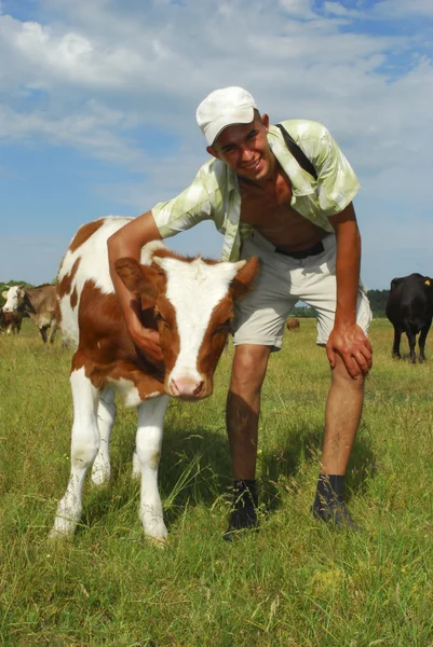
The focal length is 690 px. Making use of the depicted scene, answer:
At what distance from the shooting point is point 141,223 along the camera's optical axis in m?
3.87

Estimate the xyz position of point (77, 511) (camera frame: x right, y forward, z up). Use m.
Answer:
(-0.78, 3.88, -1.05)

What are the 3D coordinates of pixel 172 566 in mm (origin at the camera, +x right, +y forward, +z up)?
(-211, 3303, -1159)

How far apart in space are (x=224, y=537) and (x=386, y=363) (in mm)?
10145

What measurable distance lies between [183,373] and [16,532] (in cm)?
125

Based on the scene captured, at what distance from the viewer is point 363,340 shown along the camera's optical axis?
3986mm

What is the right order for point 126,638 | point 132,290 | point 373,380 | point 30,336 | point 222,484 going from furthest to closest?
point 30,336 → point 373,380 → point 222,484 → point 132,290 → point 126,638

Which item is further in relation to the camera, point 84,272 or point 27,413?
point 27,413

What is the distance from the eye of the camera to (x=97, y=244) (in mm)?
5199

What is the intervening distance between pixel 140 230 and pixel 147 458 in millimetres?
1403

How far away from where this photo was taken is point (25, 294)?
22984 millimetres

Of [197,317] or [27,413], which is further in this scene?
[27,413]

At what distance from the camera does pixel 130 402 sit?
432cm

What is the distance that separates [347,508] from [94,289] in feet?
6.88

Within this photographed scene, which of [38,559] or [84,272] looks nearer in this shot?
[38,559]

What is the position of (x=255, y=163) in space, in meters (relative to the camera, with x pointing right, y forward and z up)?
(0.20, 3.62, 0.84)

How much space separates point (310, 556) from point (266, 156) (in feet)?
6.66

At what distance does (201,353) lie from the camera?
3348mm

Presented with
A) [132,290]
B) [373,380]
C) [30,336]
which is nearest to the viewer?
[132,290]

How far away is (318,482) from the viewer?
407 cm

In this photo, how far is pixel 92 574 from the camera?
3104mm

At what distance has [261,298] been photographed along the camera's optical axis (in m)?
4.36

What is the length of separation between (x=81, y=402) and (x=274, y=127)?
6.50 ft
